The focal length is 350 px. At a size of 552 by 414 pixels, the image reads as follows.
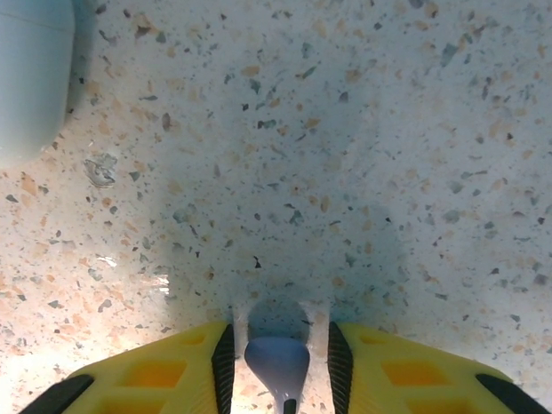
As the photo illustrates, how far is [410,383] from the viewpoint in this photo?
69mm

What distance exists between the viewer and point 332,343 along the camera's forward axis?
0.087 meters

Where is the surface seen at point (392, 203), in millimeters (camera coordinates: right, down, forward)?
(27, -1, 81)

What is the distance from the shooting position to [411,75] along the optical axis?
0.239 feet

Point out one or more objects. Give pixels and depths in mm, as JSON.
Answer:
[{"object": "speckled tabletop", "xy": [346, 153], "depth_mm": 78}]

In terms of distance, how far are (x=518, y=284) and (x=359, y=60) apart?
0.067 metres

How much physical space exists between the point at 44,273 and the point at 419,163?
0.318ft

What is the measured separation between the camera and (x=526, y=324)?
0.292 ft

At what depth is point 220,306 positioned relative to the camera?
3.57 inches

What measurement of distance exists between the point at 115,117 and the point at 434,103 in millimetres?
70

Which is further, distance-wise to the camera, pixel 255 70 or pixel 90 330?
pixel 90 330

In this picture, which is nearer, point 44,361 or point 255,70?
point 255,70

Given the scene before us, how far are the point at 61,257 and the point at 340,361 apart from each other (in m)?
0.073

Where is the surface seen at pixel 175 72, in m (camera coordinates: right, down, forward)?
(-0.021, -0.029, 0.074)

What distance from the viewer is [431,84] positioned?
7.3cm

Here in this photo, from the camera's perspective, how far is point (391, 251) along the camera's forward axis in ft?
0.277

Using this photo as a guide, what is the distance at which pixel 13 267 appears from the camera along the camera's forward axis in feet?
0.294
